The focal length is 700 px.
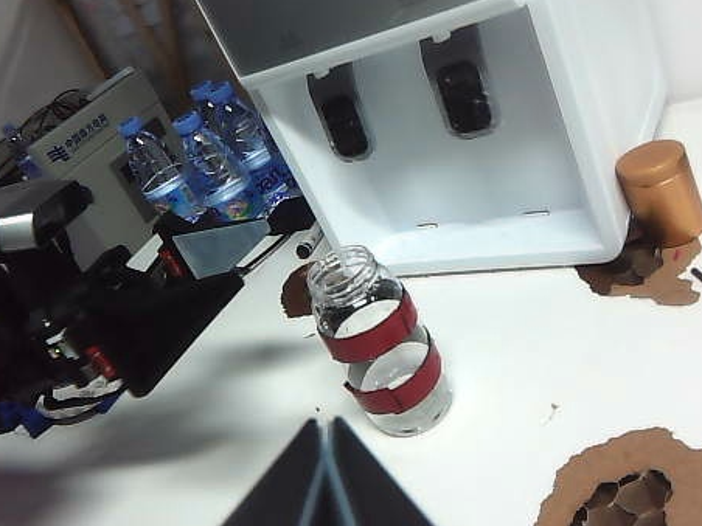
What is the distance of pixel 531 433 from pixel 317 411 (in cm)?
17.1

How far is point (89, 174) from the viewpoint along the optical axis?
225.8 centimetres

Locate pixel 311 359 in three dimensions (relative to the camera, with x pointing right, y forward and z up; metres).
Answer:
(-0.034, 0.597, -0.081)

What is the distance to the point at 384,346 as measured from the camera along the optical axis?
0.438 m

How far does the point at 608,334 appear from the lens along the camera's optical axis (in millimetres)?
475

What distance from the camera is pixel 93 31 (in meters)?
2.856

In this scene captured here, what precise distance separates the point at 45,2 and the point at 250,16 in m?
2.801

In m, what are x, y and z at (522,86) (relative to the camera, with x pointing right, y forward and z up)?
(0.118, 0.495, 0.122)

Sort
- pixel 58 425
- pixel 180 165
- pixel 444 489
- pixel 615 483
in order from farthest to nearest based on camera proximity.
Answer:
pixel 180 165
pixel 58 425
pixel 444 489
pixel 615 483

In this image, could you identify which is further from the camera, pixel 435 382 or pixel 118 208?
pixel 118 208

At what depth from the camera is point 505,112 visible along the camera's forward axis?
0.517 meters

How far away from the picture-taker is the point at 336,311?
1.428ft

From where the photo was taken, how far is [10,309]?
42.5cm

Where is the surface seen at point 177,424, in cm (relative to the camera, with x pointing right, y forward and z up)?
(-15.1, 61.1, -14.1)

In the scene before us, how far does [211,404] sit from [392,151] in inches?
10.51

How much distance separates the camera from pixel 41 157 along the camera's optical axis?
2.135m

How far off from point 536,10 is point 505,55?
0.162 ft

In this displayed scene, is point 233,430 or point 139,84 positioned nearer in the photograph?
point 233,430

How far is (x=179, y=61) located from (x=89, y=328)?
8.043 ft

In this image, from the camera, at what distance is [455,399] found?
1.602 ft

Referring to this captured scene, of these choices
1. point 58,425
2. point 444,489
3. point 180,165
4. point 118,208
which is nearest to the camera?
point 444,489

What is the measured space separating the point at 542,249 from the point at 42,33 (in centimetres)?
286.2

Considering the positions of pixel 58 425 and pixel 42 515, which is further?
pixel 58 425
